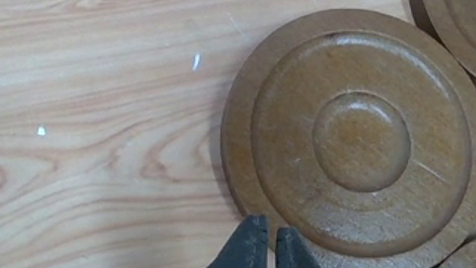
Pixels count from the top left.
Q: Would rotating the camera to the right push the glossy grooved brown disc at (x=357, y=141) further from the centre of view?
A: No
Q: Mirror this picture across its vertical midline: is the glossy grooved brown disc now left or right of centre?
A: Left
